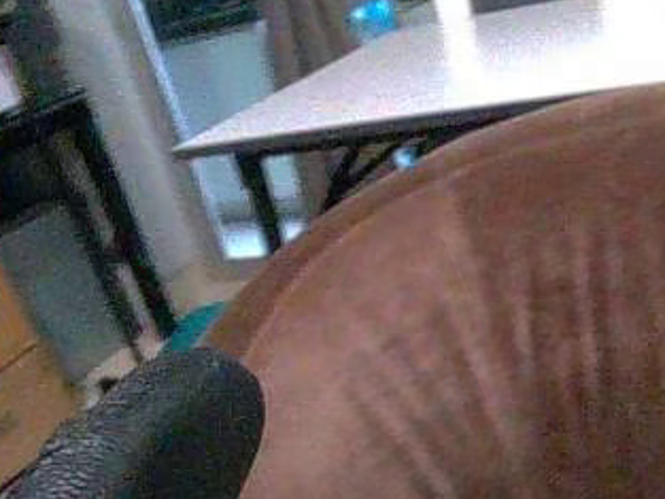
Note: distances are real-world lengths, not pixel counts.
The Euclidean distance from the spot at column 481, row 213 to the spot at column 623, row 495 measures 27.8 cm.
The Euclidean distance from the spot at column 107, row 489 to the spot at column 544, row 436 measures 70.5 cm.
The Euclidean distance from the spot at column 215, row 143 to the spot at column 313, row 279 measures 38.9 cm.
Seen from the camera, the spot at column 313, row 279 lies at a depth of 75.3 cm.
